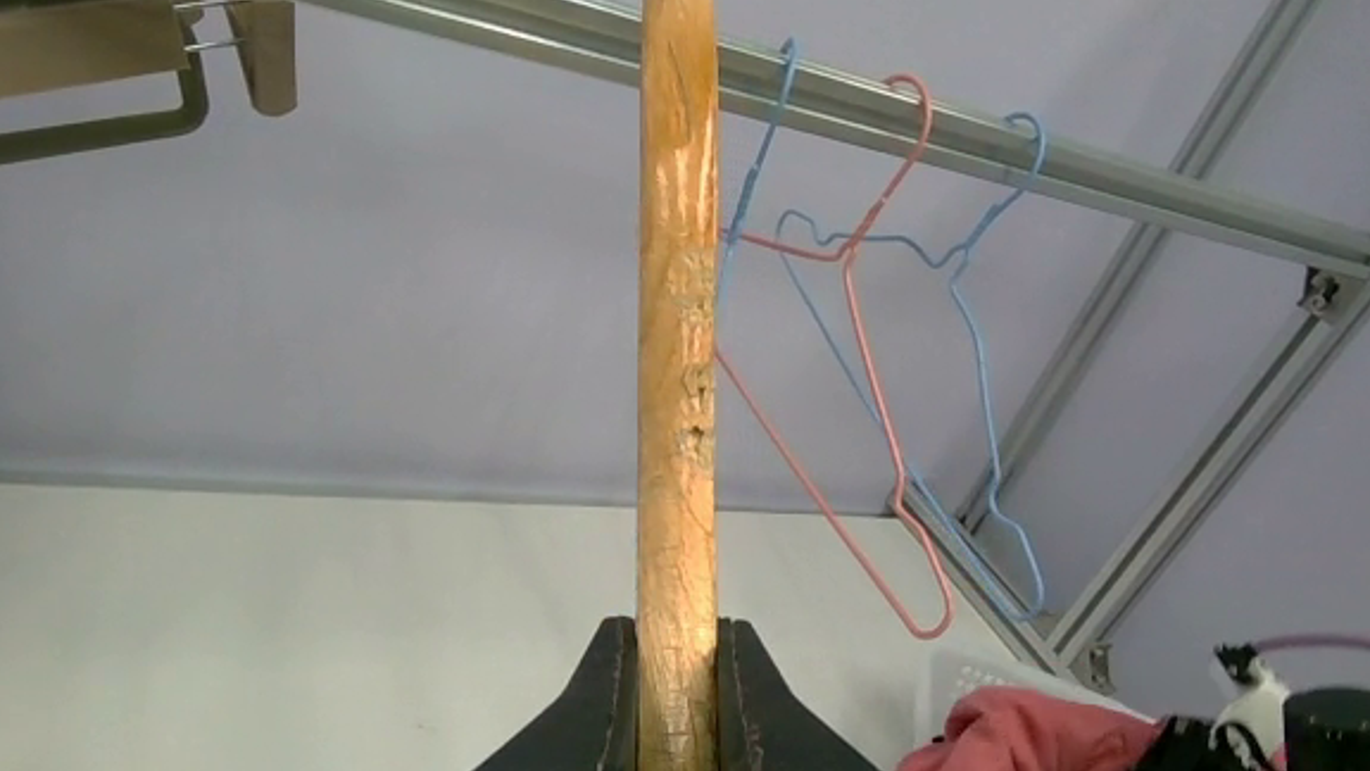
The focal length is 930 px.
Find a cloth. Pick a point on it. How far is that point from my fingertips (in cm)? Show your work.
Where the fingertips would meet: at (686, 643), depth ≈ 14.9 cm
Cloth: at (1019, 750), depth ≈ 60.6 cm
Ahead = object depth - fingertip depth = 60.6 - 14.9 = 45.7 cm
Right of the fingertips ≈ 21.2 cm
Down from the fingertips ≈ 13.0 cm
Distance = sqrt(ahead^2 + right^2 + down^2) = sqrt(45.7^2 + 21.2^2 + 13.0^2) = 52.0 cm
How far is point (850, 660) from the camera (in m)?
0.928
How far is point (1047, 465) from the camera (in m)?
1.156
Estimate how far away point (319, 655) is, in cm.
71.7
